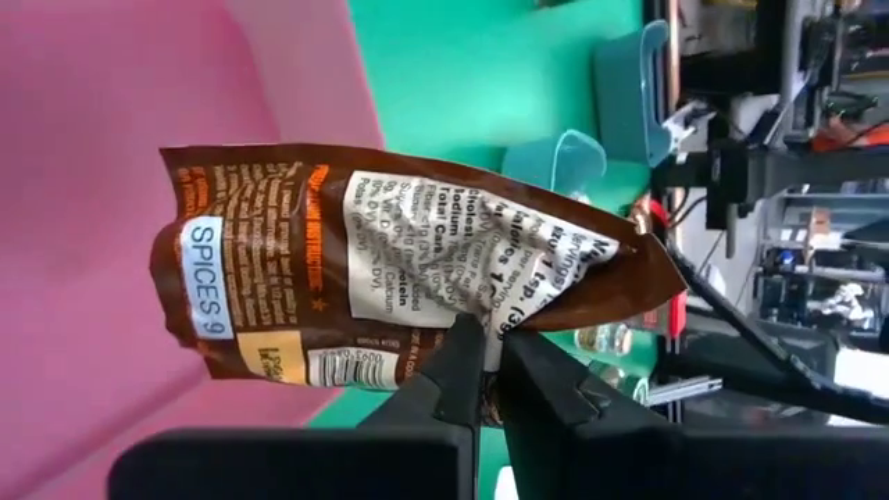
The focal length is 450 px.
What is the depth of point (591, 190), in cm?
54.9
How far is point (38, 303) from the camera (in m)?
0.172
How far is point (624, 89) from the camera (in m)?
0.499
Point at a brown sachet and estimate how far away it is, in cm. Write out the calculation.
Location: (331, 245)
Edge pixels: (151, 255), (684, 286)
Size in the image = sqrt((684 - 151)^2 + (286 - 255)^2) = 534 px
Physical size: about 12.6 cm
Depth = focal length * physical size / size in the image = 450 * 12.6 / 534 = 10.6 cm
